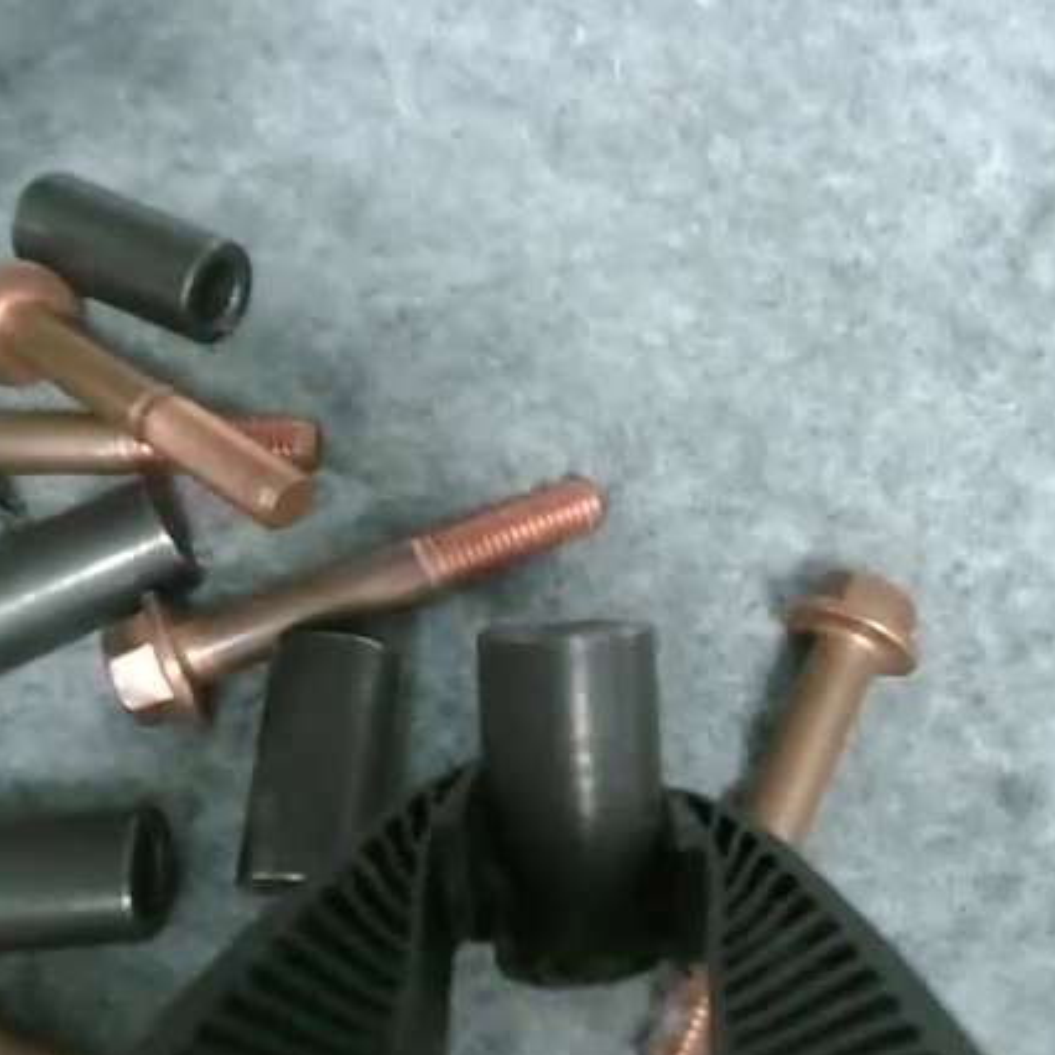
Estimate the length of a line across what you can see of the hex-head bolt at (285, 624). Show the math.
Real size ≈ 6.2 cm
Endpoints: (110, 675), (544, 551)
Apparent size = sqrt((544 - 110)^2 + (675 - 551)^2) = 451 px
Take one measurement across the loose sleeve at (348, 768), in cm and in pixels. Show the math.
Real size ≈ 2.0 cm
Endpoints: (256, 755), (403, 776)
Apparent size = sqrt((403 - 256)^2 + (776 - 755)^2) = 148 px
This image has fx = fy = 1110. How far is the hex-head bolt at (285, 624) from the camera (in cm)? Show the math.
Distance from the camera = focal length * real size / apparent size = 1110 * 6.2 / 451 = 15.3 cm
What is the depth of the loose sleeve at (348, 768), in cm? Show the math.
Distance from the camera = focal length * real size / apparent size = 1110 * 2.0 / 148 = 15.0 cm
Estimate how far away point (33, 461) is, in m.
0.168
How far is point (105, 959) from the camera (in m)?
0.147
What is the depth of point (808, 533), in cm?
17.6
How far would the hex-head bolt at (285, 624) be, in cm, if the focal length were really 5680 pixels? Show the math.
Distance from the camera = focal length * real size / apparent size = 5680 * 6.2 / 451 = 78.1 cm
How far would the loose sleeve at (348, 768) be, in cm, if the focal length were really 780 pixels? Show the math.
Distance from the camera = focal length * real size / apparent size = 780 * 2.0 / 148 = 10.5 cm
